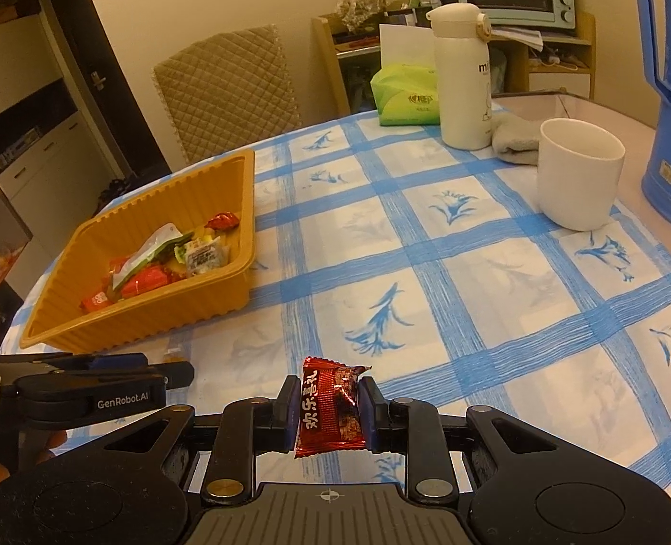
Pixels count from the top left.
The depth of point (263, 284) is 321 millimeters.
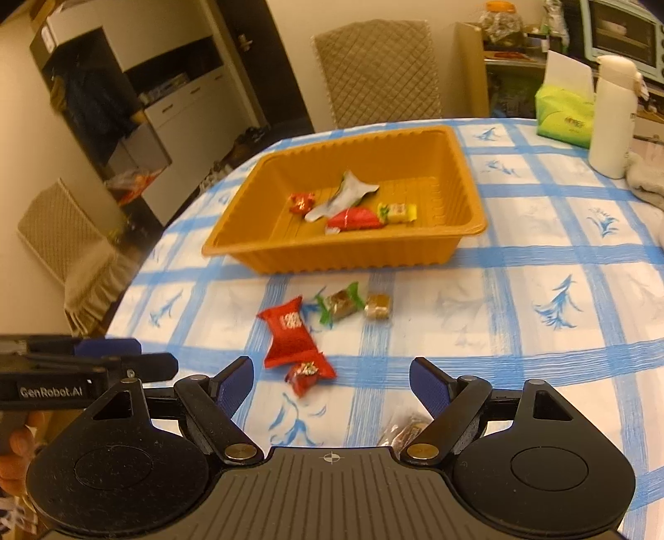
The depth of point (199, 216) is 502 millimeters.
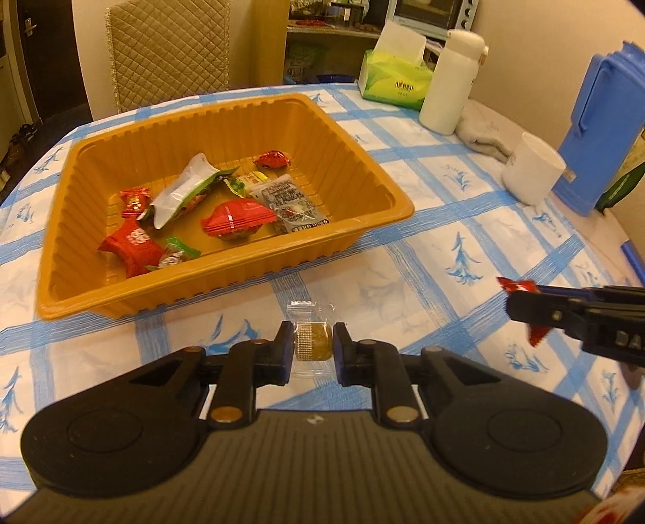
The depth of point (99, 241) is 225 millimeters.
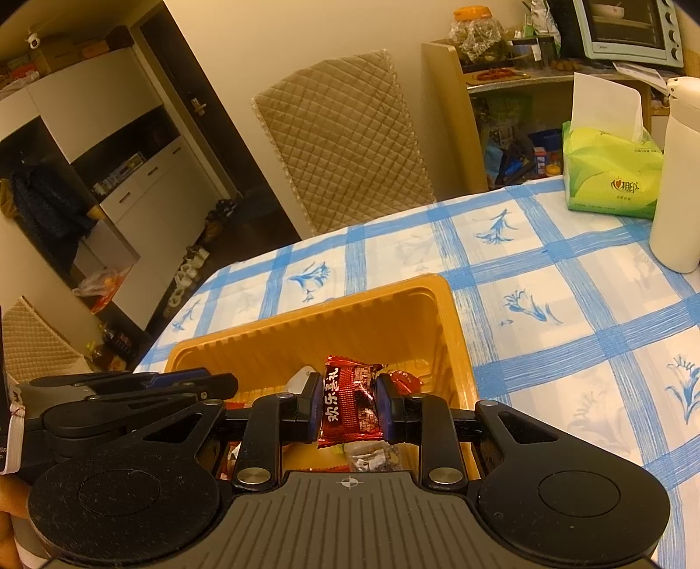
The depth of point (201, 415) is 82 millimeters.
